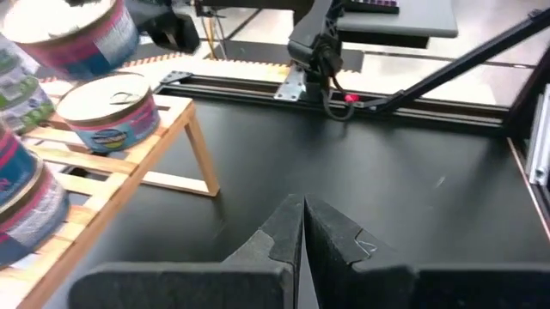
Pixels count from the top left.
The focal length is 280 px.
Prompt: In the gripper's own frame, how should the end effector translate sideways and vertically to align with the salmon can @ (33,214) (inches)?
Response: Left by 7.1in and down by 1.8in

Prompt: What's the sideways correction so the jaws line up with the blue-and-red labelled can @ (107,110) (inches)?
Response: Left by 6.4in

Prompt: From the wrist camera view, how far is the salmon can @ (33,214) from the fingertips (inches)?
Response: 7.8in

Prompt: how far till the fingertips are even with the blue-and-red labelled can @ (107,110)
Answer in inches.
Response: 5.9in

